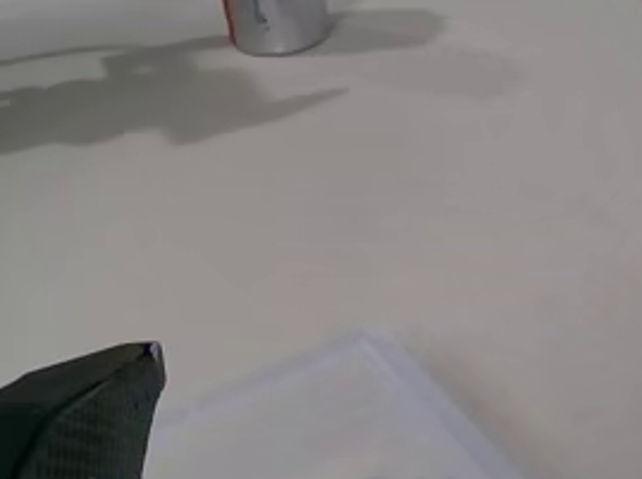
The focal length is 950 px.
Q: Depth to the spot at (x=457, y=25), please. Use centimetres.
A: Its depth is about 50.7 cm.
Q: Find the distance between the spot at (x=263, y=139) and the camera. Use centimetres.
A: I'd estimate 42.3 cm.
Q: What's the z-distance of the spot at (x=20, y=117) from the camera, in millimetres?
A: The camera is 458 mm from the spot at (x=20, y=117).
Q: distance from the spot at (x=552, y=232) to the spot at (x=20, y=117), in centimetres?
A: Approximately 25.8 cm.
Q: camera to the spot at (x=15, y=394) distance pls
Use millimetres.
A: Its depth is about 82 mm.
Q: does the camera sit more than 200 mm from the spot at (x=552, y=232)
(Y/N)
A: Y.
